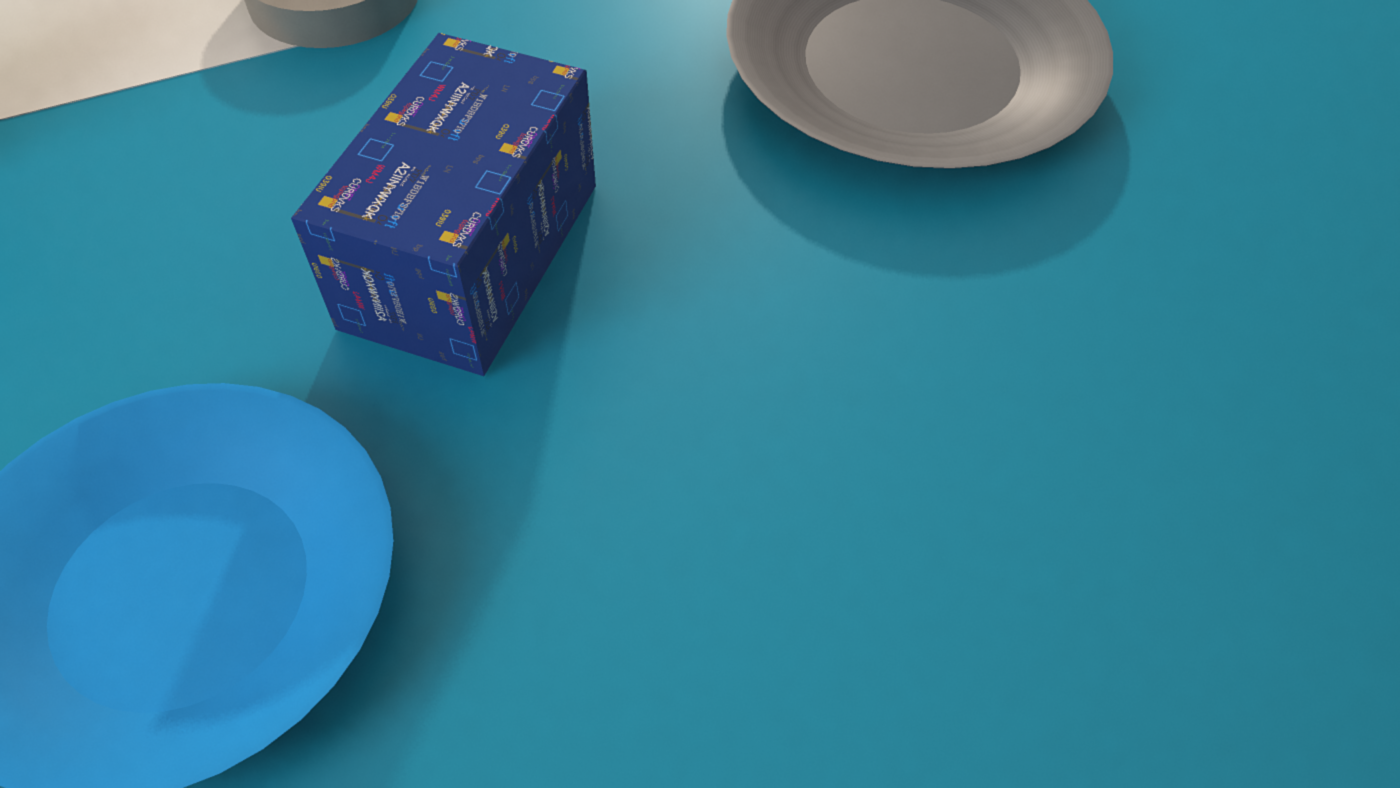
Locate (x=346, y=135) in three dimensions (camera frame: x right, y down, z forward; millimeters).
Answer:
(-184, -135, 579)

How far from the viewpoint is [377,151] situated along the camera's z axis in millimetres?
467

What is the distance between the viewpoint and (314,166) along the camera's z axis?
0.566 metres

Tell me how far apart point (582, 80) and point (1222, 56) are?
0.375m

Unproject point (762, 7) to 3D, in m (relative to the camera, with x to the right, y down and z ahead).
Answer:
(0.035, -0.216, 0.622)

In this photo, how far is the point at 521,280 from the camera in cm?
50.0

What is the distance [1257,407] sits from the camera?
19.26 inches

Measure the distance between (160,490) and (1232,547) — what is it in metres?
0.434

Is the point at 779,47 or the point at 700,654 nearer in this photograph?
the point at 700,654

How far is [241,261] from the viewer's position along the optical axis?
0.528 metres

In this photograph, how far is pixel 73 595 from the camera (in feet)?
1.390

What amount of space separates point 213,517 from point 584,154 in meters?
0.231

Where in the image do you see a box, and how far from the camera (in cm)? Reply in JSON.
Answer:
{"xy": [452, 202], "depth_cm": 45.1}

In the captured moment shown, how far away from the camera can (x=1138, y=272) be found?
1.752 feet

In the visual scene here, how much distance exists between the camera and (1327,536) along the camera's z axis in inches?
17.82

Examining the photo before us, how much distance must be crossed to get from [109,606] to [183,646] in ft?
0.117

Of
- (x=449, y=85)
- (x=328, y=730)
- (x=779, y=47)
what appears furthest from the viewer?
(x=779, y=47)

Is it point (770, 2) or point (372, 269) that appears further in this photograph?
point (770, 2)
